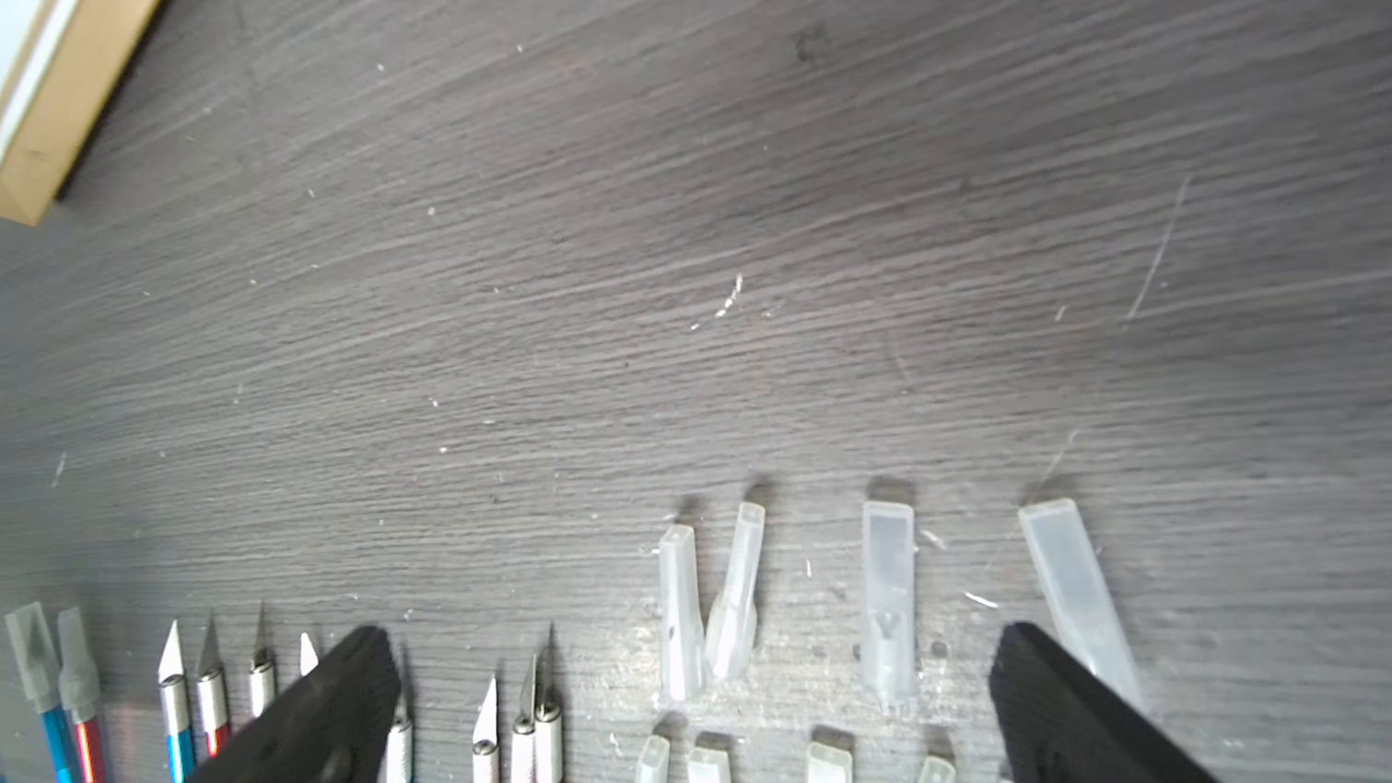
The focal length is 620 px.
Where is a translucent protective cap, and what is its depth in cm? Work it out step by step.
Position in the image: (733, 609)
Edge pixels: (726, 680), (742, 504)
Size in pixels = √((742 − 726)² + (680 − 504)²) = 177 px
True size ≈ 4.8 cm
Distance = focal length × true size ÷ size in pixels = 620 × 4.8 ÷ 177 = 16.8 cm
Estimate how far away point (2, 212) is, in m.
0.252
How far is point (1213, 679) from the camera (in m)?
0.130
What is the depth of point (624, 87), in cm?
17.1
